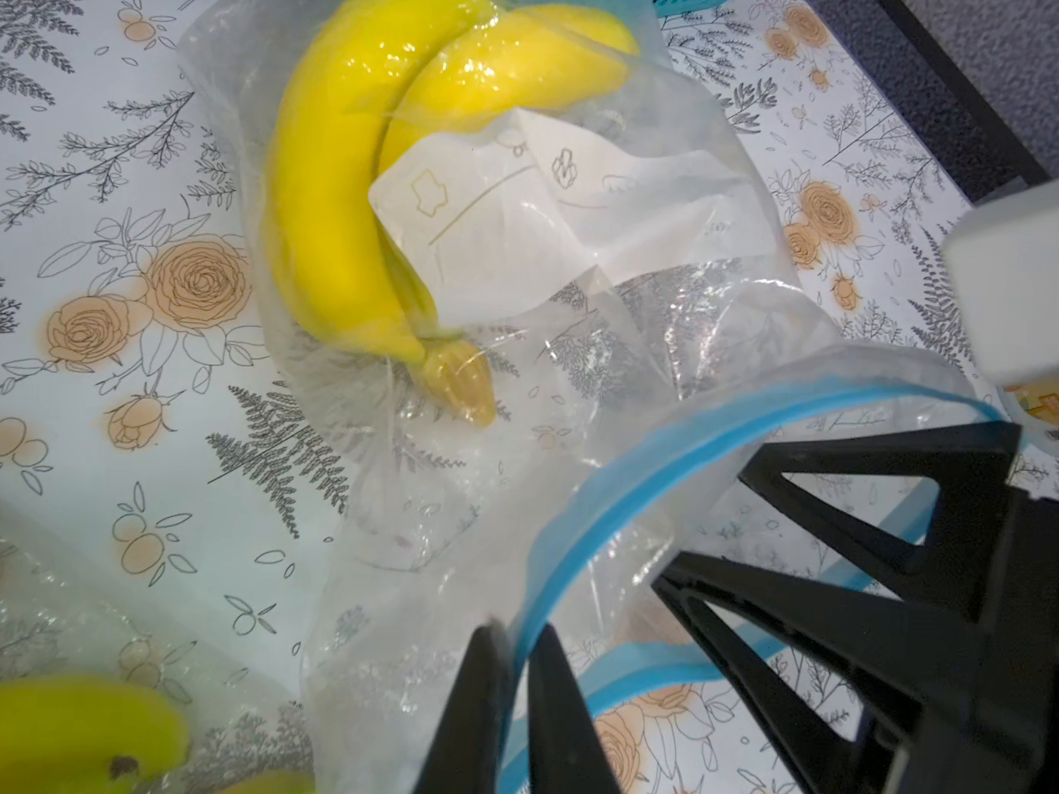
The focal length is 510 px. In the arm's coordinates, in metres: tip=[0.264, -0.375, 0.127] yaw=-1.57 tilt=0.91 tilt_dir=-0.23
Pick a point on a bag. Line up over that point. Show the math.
Bag: at (566, 196)
Spot straight below the gripper: (423, 621)
Error right in the picture: about 0.022 m
Error up in the picture: about 0.110 m
Picture right, in the arm's axes = (cos(yaw), sin(yaw)) = (cos(-1.57), sin(-1.57)) = (0.001, -1.000)
Picture up, in the arm's axes = (-sin(yaw), cos(yaw)) = (1.000, 0.001)
Move = error right * picture right + error up * picture up = 0.022 * (0.001, -1.000) + 0.110 * (1.000, 0.001) = (0.110, -0.022) m
Target = tip + move = (0.264, -0.375) + (0.110, -0.022) = (0.374, -0.397) m
Distance to move = sqrt(0.110^2 + (-0.022)^2) = 0.112 m
Already lined up (within 0.02 m)? 0.112 >= 0.02, so no
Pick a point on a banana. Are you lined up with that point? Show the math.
Banana: at (36, 745)
Spot straight below the gripper: (423, 621)
Error right in the picture: about -0.100 m
Error up in the picture: about -0.023 m
Picture right, in the arm's axes = (cos(yaw), sin(yaw)) = (cos(-1.57), sin(-1.57)) = (0.001, -1.000)
Picture up, in the arm's axes = (-sin(yaw), cos(yaw)) = (1.000, 0.001)
Move = error right * picture right + error up * picture up = -0.100 * (0.001, -1.000) + (-0.023) * (1.000, 0.001) = (-0.023, 0.100) m
Target = tip + move = (0.264, -0.375) + (-0.023, 0.100) = (0.241, -0.275) m
Distance to move = sqrt((-0.023)^2 + 0.100^2) = 0.103 m
Lined up (within 0.02 m)? 0.103 >= 0.02, so no
